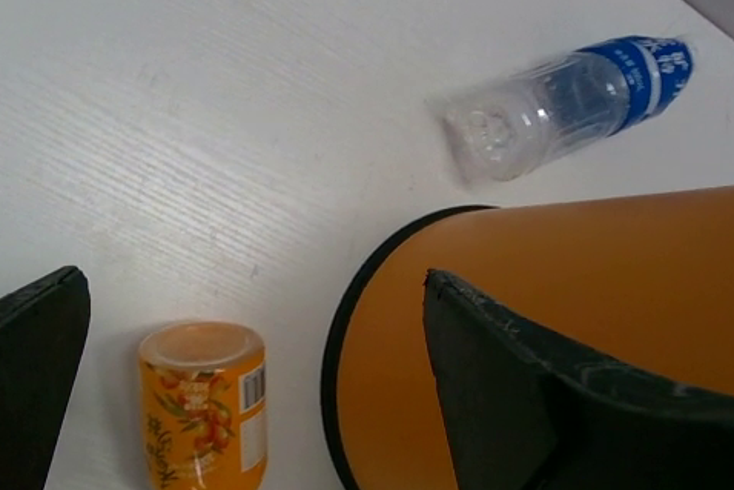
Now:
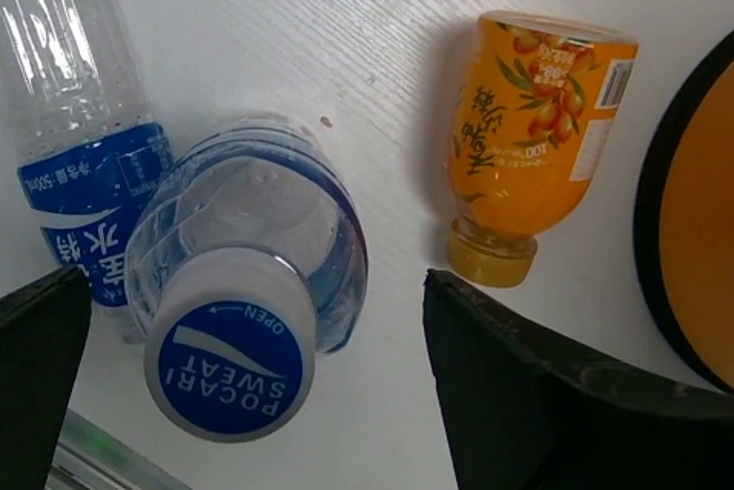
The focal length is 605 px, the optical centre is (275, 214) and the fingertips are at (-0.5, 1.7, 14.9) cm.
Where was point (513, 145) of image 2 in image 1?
[187, 460]
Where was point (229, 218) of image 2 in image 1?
out of view
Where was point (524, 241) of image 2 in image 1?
out of view
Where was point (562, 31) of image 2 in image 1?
[196, 363]
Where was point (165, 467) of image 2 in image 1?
out of view
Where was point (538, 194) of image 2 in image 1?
[224, 486]
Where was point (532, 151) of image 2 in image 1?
[202, 461]
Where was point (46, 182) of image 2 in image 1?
out of view
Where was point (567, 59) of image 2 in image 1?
[203, 387]
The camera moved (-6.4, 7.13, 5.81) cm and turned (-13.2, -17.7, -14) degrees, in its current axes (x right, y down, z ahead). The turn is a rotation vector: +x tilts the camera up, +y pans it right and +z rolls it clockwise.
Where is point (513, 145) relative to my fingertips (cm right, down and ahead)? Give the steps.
Same point in image 1: (187, 460)
Lens distortion: small
With the camera's turn undone = (187, 460) rotated by (13.2, 17.7, 14) degrees = (337, 304)
Disparity in x = 337 - 513 = -176 px
Pixels from centre = 337 - 275 = 62 px
Depth = (focal length * move right - pixels from centre * move ahead) / disparity = (605 * (-6.4) - 62 * 5.81) / (-176) = (-3872 - 360.22) / (-176) = -4232.22 / (-176) = 24.0 cm
Right of the camera = (x - centre x) * depth / focal length = (513 - 275) * 24.0 / 605 = 9.4 cm
Down from the camera = (y - centre y) * depth / focal length = (145 - 214) * 24.0 / 605 = -2.7 cm
Offset = (right, down, depth) - fingertips = (9.4, -2.7, 24.0) - (-0.5, 1.7, 14.9) = (9.9, -4.4, 9.1) cm
Is that point where the fingertips would close? no
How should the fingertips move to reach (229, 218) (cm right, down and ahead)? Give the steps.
Same point in image 1: out of view, so can't triangulate
Depth ~ 14.1 cm
Right of the camera = (x - centre x) * depth / focal length = (229 - 275) * 14.1 / 605 = -1.1 cm
Down from the camera = (y - centre y) * depth / focal length = (218 - 214) * 14.1 / 605 = 0.1 cm
Offset = (right, down, depth) - fingertips = (-1.1, 0.1, 14.1) - (-0.5, 1.7, 14.9) = (-0.6, -1.6, -0.8) cm
Is that point where the fingertips would close? maybe
